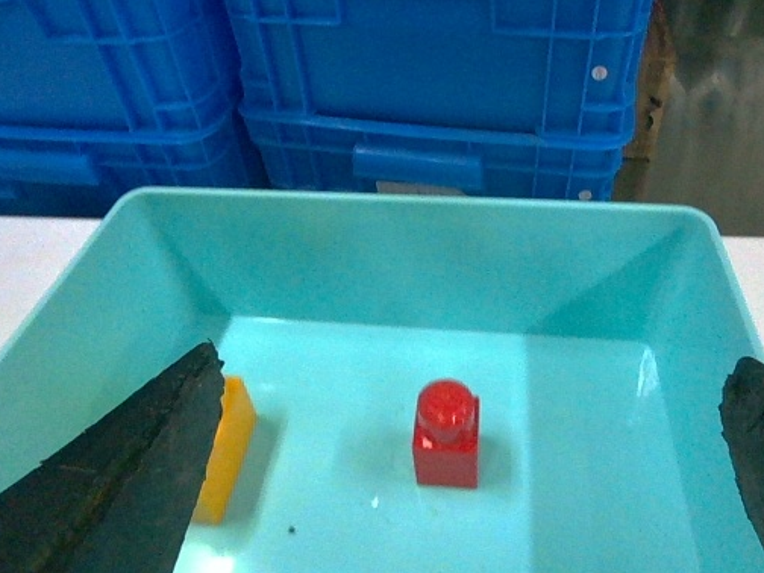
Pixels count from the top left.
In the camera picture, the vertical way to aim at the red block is down.
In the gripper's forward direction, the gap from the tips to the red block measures 11.6 centimetres.
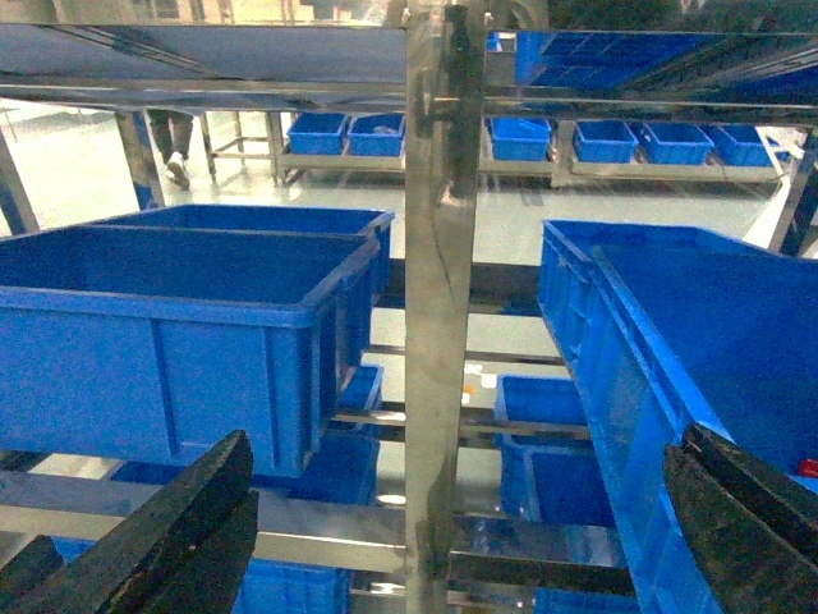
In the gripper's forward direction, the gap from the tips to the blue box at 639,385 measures 25.9 centimetres.
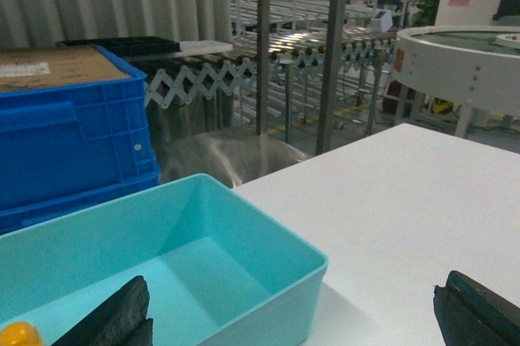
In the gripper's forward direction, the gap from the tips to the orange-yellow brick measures 13.1 centimetres.
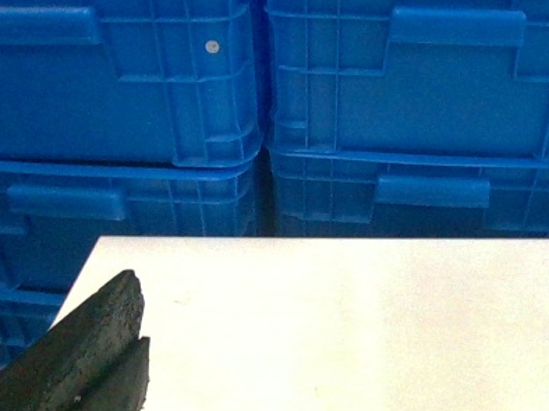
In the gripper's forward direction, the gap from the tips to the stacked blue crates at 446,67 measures 36.1 centimetres.
